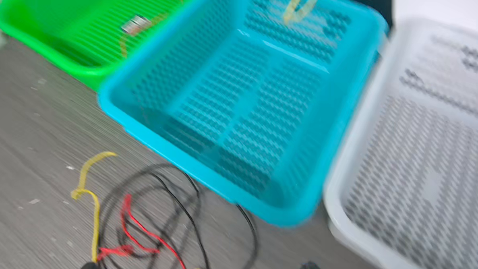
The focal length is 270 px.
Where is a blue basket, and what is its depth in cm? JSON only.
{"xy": [238, 92], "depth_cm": 44.7}
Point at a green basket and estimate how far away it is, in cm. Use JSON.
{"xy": [66, 13], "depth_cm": 50.6}
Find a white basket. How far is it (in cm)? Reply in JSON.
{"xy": [464, 194], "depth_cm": 35.1}
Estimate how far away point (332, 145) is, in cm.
27.2
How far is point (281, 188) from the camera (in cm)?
34.5
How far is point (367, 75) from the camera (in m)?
0.324
